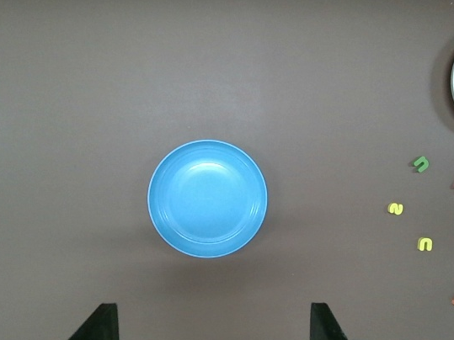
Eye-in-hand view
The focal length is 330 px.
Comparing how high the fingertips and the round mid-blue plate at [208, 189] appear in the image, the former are lower.
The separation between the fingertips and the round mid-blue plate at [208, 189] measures 40 cm.
